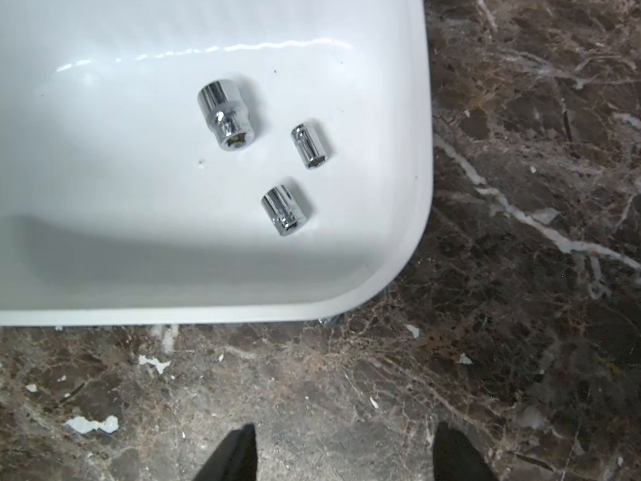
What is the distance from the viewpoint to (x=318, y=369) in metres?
0.197

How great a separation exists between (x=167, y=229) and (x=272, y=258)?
6.5 cm

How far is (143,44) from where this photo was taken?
0.221 metres

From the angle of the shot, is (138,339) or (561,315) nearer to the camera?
(561,315)

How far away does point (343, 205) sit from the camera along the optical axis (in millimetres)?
202

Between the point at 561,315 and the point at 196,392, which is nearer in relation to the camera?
the point at 561,315

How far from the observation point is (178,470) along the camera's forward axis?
20.1 cm

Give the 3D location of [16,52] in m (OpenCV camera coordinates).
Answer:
(-0.164, -0.095, 0.206)

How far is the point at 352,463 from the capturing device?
0.189 meters

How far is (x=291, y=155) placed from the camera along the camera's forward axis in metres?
0.210

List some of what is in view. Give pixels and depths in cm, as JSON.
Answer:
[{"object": "white storage box", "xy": [49, 154], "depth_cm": 23.3}]

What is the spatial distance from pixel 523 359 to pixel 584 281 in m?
0.049

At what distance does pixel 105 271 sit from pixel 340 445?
159 millimetres

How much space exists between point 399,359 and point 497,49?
0.570 feet

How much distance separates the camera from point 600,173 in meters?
0.189

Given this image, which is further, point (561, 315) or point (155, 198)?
point (155, 198)

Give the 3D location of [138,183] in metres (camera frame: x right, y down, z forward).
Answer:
(-0.107, -0.031, 0.223)

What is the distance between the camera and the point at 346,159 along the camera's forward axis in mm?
204
